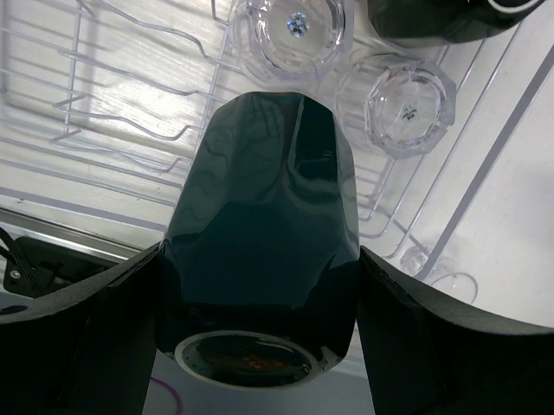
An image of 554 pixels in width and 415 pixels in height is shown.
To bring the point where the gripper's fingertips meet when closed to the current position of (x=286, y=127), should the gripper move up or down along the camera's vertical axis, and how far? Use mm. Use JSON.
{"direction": "up", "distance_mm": 51}

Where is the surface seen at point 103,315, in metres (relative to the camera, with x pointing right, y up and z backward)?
(-0.045, -0.028, -0.088)

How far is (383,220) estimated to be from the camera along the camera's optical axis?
394 millimetres

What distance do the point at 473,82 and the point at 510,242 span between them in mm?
219

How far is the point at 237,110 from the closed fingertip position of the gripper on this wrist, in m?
0.063

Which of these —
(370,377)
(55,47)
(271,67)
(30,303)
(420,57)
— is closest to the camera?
(30,303)

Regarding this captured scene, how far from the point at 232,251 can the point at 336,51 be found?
16.2 cm

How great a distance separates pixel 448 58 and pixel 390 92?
153 millimetres

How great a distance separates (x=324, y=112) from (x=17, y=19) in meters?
0.284

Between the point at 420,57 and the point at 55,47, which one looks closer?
the point at 55,47

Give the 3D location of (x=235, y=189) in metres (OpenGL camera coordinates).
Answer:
(-0.013, 0.007, -0.113)

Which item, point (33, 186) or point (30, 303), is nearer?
point (30, 303)

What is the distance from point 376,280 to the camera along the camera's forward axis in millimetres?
109

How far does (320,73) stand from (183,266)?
0.526 ft

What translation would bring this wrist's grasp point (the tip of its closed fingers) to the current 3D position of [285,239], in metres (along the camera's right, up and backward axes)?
(0.009, 0.009, 0.048)

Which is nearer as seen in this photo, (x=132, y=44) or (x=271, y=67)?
(x=271, y=67)

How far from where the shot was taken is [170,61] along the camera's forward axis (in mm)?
298

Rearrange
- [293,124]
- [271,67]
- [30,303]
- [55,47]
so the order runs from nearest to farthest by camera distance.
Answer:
1. [30,303]
2. [293,124]
3. [271,67]
4. [55,47]

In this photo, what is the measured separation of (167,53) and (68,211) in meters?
0.192

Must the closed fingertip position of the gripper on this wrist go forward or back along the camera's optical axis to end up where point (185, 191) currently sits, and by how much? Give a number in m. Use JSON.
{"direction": "back", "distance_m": 0.026}

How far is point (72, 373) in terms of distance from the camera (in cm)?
7.5

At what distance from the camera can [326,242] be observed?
0.104 m

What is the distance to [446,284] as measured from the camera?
17.58 inches

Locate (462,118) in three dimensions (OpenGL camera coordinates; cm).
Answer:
(19.5, 9.5, -35.0)

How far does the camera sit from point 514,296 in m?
0.471

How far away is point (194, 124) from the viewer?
32.4cm

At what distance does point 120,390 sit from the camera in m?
0.098
